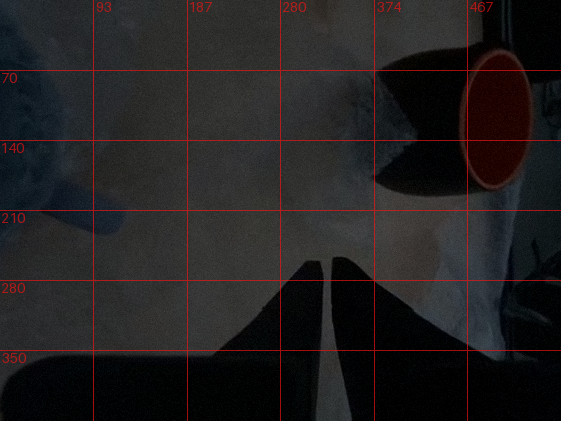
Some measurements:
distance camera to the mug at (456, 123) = 21.8cm
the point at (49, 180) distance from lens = 11.7cm
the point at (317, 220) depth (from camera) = 30.2cm
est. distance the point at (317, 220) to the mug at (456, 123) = 12.6cm
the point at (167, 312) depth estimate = 24.4cm
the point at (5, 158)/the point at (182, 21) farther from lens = The point at (182, 21)
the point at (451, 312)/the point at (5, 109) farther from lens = The point at (451, 312)
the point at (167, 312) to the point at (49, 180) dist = 14.8cm
